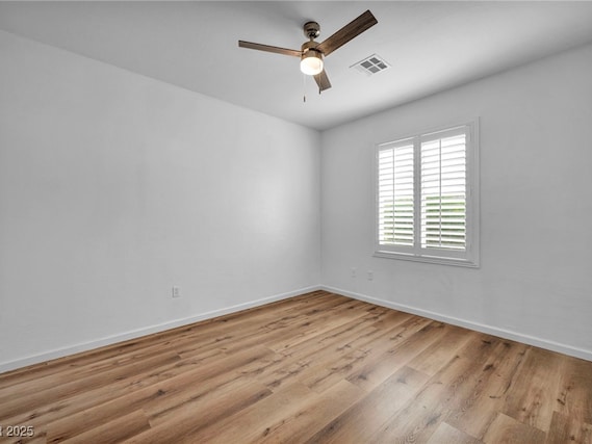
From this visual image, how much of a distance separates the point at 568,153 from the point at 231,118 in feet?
11.8

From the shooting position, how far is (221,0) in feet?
6.59

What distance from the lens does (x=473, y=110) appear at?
9.92 ft

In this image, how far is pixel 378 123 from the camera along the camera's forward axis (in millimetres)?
3995

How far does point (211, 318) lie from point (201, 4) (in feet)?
10.3

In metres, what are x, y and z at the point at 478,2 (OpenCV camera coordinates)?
(1.28, -1.54, 1.95)

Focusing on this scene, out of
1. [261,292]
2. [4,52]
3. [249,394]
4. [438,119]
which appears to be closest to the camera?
[249,394]

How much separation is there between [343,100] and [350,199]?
4.79 feet

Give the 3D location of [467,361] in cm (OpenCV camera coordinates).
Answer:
(148, 120, 240)

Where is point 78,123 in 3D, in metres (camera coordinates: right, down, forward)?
(-1.99, -0.91, 2.73)

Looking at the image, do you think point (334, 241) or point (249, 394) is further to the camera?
point (334, 241)

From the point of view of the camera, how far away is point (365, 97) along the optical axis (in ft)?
11.4

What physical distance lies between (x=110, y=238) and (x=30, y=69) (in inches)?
61.3

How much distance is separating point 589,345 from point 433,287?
138 centimetres

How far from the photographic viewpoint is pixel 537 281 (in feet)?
8.63

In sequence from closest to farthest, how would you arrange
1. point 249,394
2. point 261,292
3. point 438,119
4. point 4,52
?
1. point 249,394
2. point 4,52
3. point 438,119
4. point 261,292

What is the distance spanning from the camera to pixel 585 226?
2.37 metres

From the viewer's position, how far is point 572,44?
236 centimetres

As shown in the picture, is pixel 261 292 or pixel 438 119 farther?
pixel 261 292

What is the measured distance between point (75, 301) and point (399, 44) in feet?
12.1

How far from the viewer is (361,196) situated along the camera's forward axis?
4249mm

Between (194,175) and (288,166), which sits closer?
(194,175)

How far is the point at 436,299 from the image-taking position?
11.1 ft
